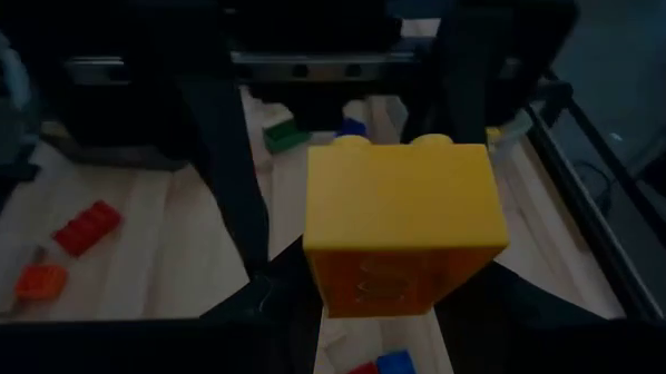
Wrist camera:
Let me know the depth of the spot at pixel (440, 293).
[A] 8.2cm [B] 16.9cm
A

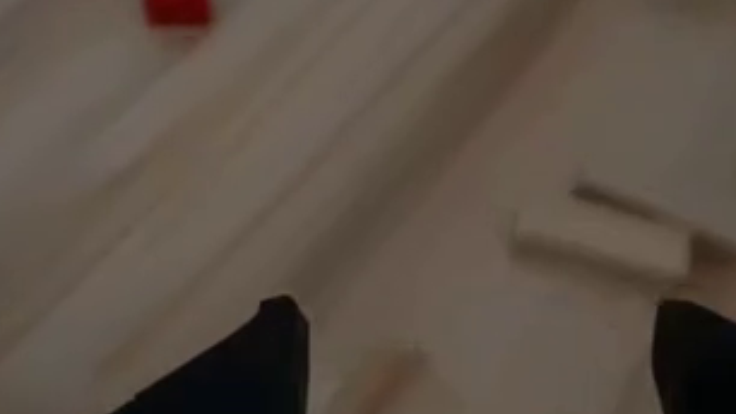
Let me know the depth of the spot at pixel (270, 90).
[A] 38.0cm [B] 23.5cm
A

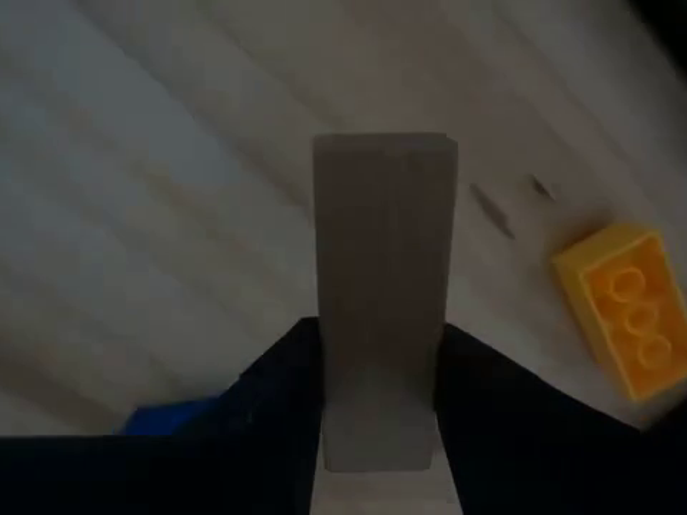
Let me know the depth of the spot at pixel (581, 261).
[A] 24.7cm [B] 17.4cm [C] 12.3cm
B

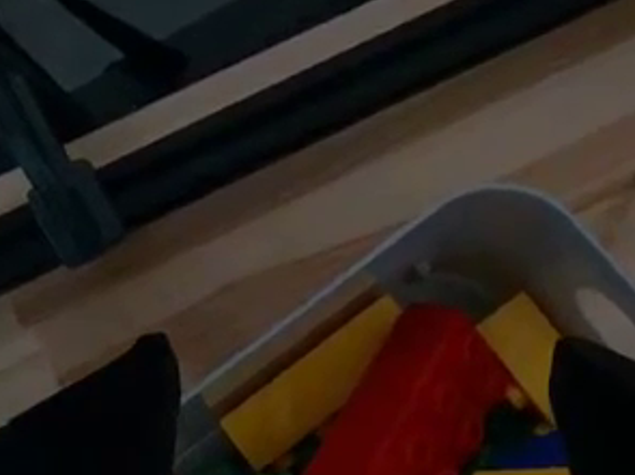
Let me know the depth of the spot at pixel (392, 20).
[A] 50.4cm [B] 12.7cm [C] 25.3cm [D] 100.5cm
C

